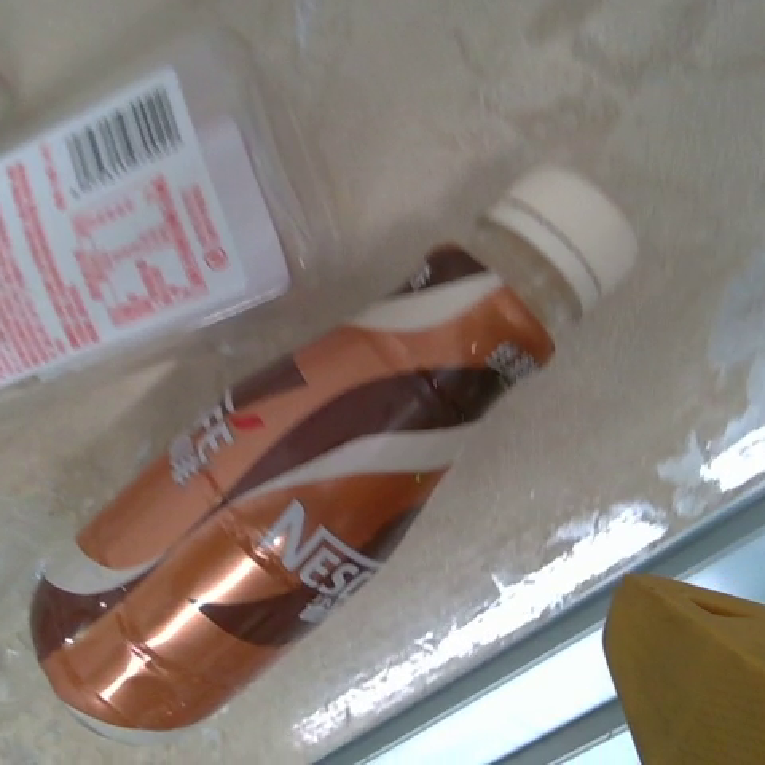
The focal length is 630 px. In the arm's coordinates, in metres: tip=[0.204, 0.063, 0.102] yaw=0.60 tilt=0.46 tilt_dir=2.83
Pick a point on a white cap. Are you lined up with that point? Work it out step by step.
White cap: pixel (574, 227)
Where the gripper would land: (349, 523)
Gap right in the picture ≈ 0.044 m
Gap up in the picture ≈ 0.062 m
Picture right, in the arm's axes = (cos(yaw), sin(yaw)) = (cos(0.60), sin(0.60)) = (0.825, 0.565)
Picture up, in the arm's axes = (-sin(yaw), cos(yaw)) = (-0.565, 0.825)
Move = gap right * picture right + gap up * picture up = 0.044 * (0.825, 0.565) + 0.062 * (-0.565, 0.825) = (0.001, 0.076) m
New position = tip + move = (0.204, 0.063) + (0.001, 0.076) = (0.205, 0.139) m
Length of the move = sqrt(0.001^2 + 0.076^2) = 0.076 m
Lined up (within 0.02 m)? 0.076 >= 0.02, so no
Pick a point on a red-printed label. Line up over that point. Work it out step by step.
Red-printed label: pixel (54, 271)
Where the gripper would land: (349, 523)
Gap right in the picture ≈ -0.073 m
Gap up in the picture ≈ 0.053 m
Picture right, in the arm's axes = (cos(yaw), sin(yaw)) = (cos(0.60), sin(0.60)) = (0.825, 0.565)
Picture up, in the arm's axes = (-sin(yaw), cos(yaw)) = (-0.565, 0.825)
Move = gap right * picture right + gap up * picture up = -0.073 * (0.825, 0.565) + 0.053 * (-0.565, 0.825) = (-0.090, 0.002) m
New position = tip + move = (0.204, 0.063) + (-0.090, 0.002) = (0.114, 0.065) m
Length of the move = sqrt((-0.090)^2 + 0.002^2) = 0.090 m
Already lined up (within 0.02 m)? 0.090 >= 0.02, so no
